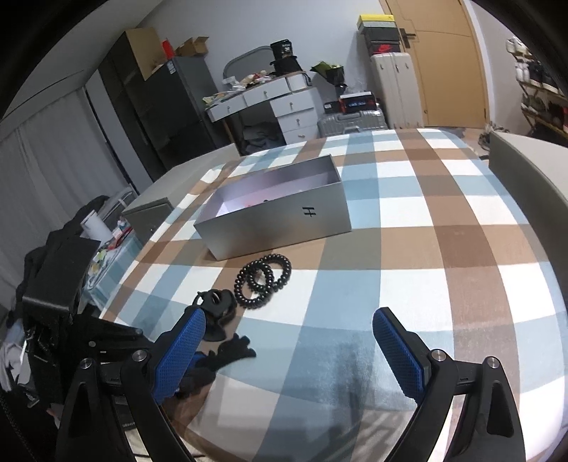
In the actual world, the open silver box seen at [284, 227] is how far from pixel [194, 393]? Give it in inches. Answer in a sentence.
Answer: The estimated distance from pixel [194, 393] to the open silver box seen at [284, 227] is 7.8in.
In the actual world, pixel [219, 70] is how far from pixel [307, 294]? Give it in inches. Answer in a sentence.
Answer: The estimated distance from pixel [307, 294] to pixel [219, 70] is 99.2in.
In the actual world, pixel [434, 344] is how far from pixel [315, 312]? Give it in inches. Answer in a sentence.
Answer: The estimated distance from pixel [315, 312] to pixel [434, 344] is 4.2in.
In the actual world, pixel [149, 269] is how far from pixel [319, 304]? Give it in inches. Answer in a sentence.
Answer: The estimated distance from pixel [319, 304] to pixel [149, 269] is 13.0in.
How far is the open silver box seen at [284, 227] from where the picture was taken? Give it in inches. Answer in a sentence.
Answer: The open silver box seen at [284, 227] sits 9.7in from the camera.
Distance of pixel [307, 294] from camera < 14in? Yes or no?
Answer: yes
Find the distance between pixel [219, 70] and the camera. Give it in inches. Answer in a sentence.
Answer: Relative to the camera, pixel [219, 70] sits at a depth of 65.6in.
